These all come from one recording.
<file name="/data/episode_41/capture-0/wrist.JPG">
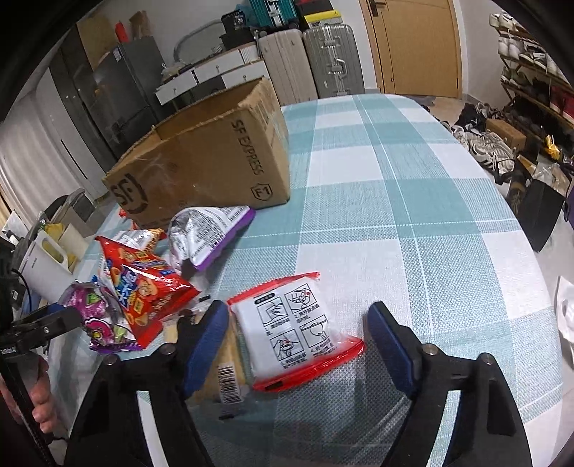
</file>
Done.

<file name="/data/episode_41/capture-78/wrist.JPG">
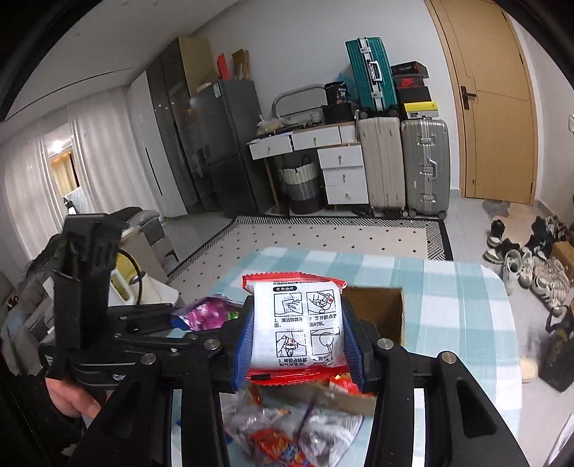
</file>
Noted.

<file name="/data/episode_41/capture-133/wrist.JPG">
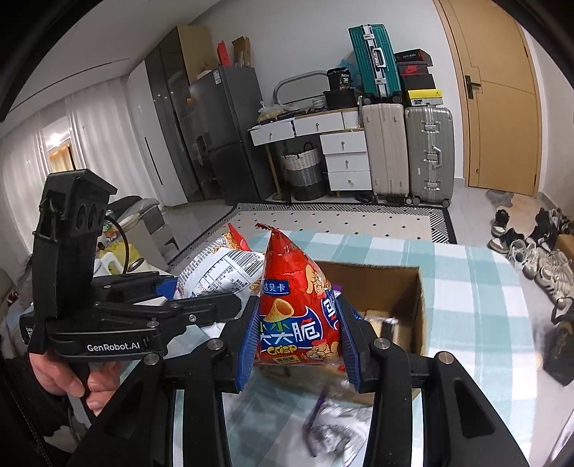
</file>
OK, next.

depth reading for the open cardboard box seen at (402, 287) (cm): 30
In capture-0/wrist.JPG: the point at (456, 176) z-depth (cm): 18
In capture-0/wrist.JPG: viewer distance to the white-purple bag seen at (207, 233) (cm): 16
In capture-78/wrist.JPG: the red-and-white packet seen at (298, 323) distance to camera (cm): 10
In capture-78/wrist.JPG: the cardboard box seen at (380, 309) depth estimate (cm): 33
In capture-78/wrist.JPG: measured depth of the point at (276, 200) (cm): 230
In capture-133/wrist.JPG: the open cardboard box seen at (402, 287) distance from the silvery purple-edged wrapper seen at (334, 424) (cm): 21
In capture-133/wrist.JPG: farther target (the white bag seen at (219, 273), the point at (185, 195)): point at (185, 195)
